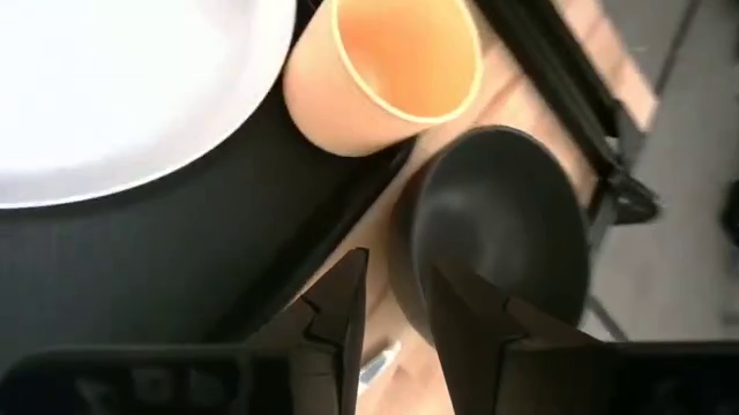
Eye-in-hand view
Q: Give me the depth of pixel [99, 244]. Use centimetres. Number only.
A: 18.9
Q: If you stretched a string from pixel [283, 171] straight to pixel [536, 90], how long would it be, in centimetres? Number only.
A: 29.2
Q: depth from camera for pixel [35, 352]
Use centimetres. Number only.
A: 17.1
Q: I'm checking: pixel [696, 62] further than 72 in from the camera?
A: yes
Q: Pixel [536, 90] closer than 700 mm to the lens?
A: yes
